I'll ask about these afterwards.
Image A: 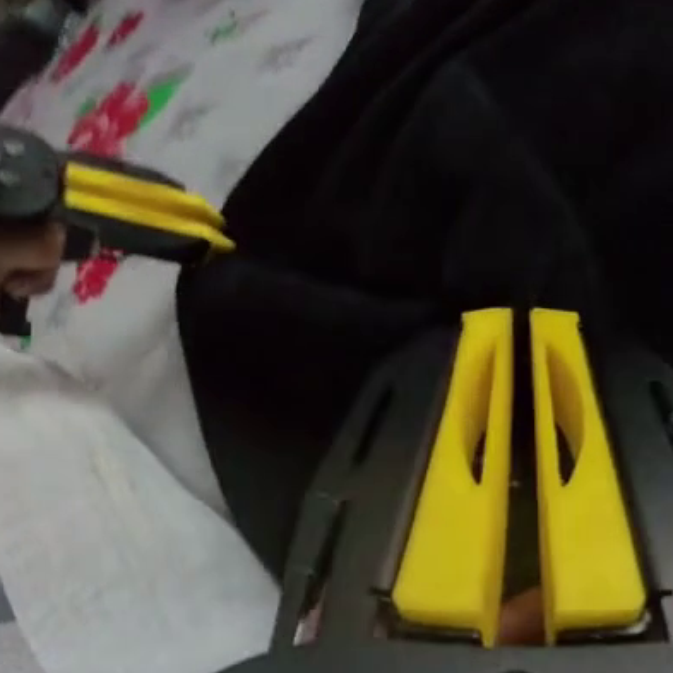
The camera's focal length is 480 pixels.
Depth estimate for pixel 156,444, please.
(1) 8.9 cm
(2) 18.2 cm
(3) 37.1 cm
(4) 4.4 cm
(3) 37.1 cm

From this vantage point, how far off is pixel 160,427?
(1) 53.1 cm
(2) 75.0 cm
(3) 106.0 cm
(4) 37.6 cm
(4) 37.6 cm

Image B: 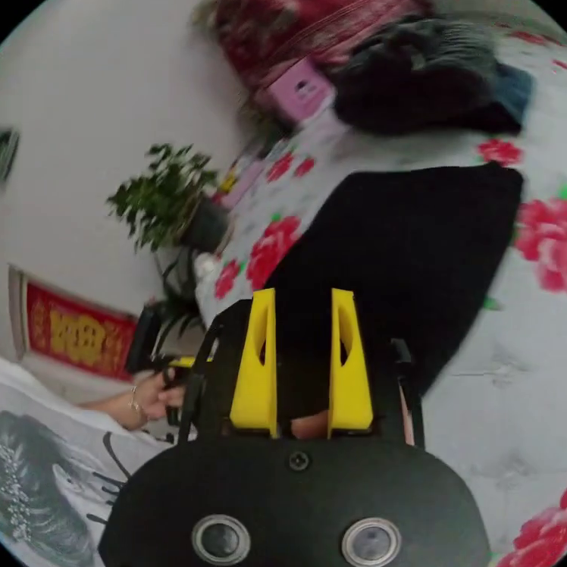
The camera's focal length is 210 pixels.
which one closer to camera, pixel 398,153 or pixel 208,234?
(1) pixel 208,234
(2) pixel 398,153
(2) pixel 398,153

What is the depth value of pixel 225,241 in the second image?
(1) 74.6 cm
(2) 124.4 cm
(1) 74.6 cm

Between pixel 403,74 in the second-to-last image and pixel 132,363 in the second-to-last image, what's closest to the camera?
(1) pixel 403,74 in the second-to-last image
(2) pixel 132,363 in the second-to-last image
(1) pixel 403,74 in the second-to-last image

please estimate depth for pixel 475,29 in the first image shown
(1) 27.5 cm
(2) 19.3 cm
(1) 27.5 cm

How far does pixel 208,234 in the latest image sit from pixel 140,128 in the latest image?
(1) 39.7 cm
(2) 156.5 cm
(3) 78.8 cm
(3) 78.8 cm

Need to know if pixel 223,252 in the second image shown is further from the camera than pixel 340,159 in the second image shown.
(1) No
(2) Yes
(2) Yes

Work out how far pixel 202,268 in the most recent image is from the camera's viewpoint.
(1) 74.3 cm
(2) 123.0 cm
(1) 74.3 cm

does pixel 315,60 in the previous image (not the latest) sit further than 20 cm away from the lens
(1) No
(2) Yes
(2) Yes

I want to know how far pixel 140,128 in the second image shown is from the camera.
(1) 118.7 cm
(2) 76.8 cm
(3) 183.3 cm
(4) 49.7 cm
(2) 76.8 cm

